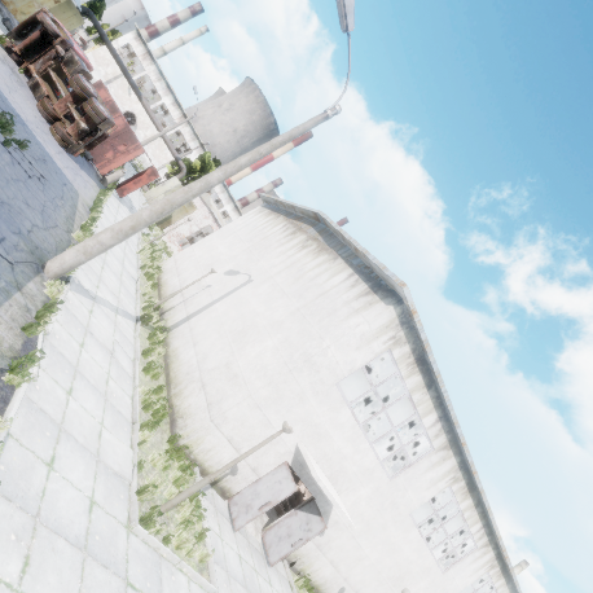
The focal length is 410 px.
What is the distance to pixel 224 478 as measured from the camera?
12959 mm

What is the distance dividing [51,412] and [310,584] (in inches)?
526

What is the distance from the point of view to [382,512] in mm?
16228

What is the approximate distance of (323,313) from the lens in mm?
13770

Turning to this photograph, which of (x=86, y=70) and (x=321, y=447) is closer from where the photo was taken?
(x=321, y=447)

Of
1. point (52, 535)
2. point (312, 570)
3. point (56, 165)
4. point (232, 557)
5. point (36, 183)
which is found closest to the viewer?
point (52, 535)

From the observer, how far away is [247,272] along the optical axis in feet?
62.8

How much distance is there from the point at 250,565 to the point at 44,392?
826 centimetres

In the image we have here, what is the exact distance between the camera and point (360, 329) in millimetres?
12502

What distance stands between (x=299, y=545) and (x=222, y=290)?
10.5 metres

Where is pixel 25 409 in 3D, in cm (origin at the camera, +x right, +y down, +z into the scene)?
(-447, 187, 695)

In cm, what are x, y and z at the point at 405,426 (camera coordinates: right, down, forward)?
(797, 943, 2999)

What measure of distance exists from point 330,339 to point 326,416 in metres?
2.70

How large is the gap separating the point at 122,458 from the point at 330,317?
7.17 metres

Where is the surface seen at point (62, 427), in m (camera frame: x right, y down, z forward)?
(-4.23, 2.38, 7.61)

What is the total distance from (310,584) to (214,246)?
55.9 feet

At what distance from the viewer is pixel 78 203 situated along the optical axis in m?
17.5

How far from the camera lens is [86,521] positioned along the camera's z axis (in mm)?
6760

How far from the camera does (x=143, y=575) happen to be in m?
7.31

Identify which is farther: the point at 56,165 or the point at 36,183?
the point at 56,165

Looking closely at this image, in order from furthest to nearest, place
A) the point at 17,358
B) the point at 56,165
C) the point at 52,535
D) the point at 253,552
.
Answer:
the point at 56,165 > the point at 253,552 > the point at 17,358 > the point at 52,535

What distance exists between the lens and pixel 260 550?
13.8 metres

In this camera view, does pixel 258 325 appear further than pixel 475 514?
No
